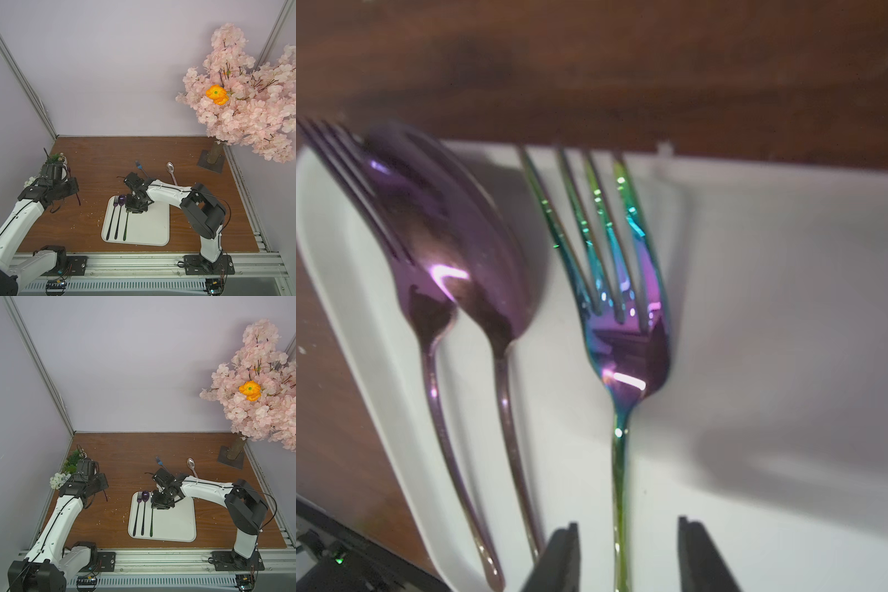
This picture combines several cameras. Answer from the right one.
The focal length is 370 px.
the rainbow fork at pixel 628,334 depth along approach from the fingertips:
1.3 centimeters
